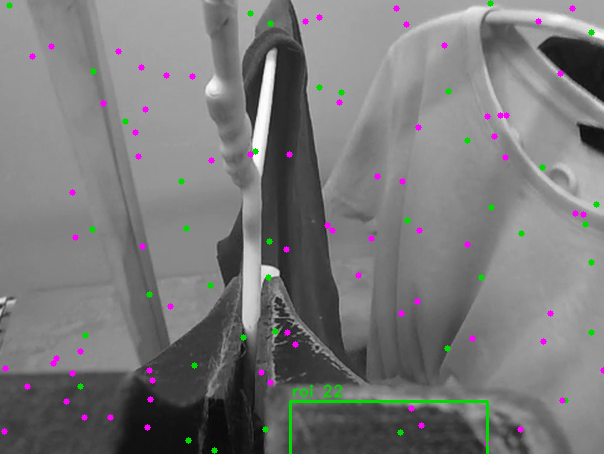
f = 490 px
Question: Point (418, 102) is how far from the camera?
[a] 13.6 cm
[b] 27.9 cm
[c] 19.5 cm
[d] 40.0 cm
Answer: [d] 40.0 cm

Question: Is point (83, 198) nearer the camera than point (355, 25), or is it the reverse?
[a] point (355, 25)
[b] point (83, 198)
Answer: [a] point (355, 25)

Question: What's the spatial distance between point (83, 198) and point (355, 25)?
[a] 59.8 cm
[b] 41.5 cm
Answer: [b] 41.5 cm

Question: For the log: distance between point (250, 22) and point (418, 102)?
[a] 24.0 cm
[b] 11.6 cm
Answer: [a] 24.0 cm

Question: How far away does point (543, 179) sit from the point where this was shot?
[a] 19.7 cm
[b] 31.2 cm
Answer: [b] 31.2 cm

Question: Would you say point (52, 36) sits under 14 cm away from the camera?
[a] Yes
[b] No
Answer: [b] No

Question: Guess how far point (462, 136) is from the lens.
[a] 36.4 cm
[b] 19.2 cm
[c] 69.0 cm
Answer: [a] 36.4 cm

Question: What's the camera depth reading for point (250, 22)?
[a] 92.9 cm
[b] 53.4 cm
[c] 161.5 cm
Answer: [b] 53.4 cm

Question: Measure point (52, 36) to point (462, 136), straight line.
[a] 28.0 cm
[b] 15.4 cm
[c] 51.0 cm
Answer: [a] 28.0 cm

